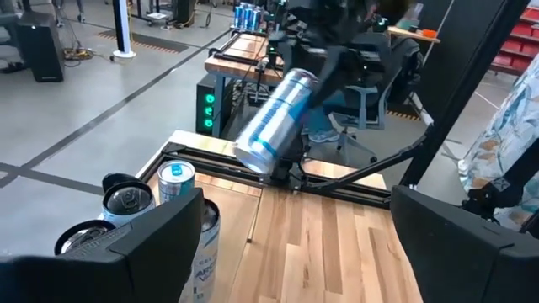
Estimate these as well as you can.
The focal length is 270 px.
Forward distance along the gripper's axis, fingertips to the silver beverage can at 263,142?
About 204 millimetres, forward only.
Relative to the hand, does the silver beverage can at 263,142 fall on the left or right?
That's left.
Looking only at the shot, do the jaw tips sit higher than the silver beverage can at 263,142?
No.
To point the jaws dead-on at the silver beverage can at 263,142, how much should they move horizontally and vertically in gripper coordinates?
Go 20 millimetres left and 40 millimetres down.
